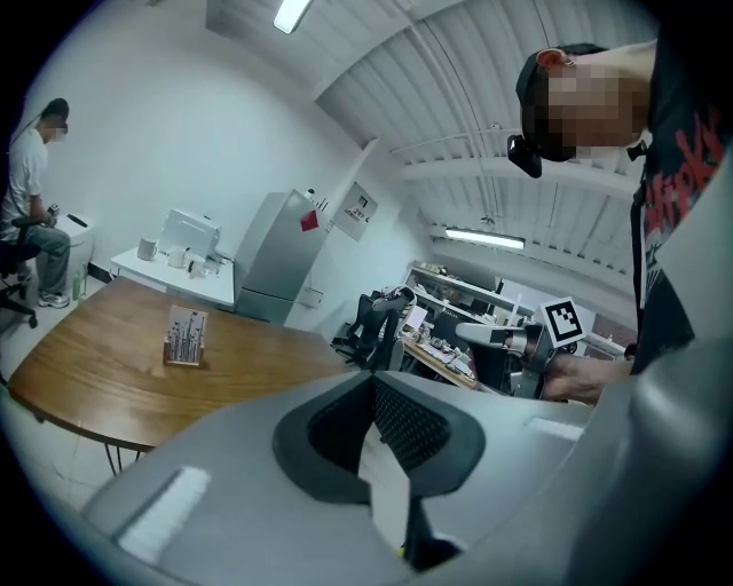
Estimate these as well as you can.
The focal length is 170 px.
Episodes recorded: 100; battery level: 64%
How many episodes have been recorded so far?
So far, 100 episodes have been recorded.
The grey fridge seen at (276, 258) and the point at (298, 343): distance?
0.82 m
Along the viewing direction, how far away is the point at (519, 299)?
2.03 m
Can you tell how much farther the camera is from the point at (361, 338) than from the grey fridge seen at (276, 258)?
0.94 m
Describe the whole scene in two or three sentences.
A fisheye view shows a white-walled room with a corrugated ceiling, a table, a fridge and a cluttered desk with shelves in the background. A person in a dark cap and a printed black top stands close on the right, with a hand by a device that carries a square black-and-white marker. Another person in a light top sits at the far left.
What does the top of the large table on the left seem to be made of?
Brown wood
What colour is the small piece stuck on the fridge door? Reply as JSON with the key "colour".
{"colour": "red"}
